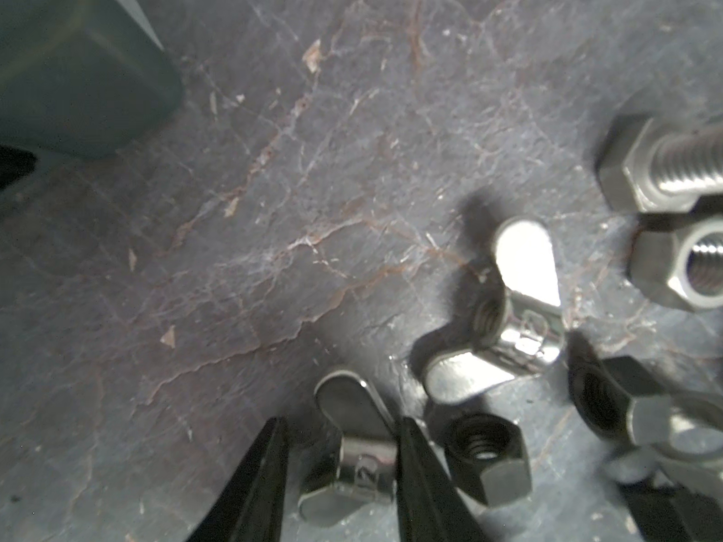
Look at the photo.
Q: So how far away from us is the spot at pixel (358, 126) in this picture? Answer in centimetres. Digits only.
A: 8.9
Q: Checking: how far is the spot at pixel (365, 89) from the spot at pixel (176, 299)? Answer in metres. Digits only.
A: 0.081
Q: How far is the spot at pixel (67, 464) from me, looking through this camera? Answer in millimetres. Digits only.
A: 91
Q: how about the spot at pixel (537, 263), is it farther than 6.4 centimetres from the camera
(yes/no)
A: yes
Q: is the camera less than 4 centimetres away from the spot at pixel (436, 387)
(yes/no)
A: no
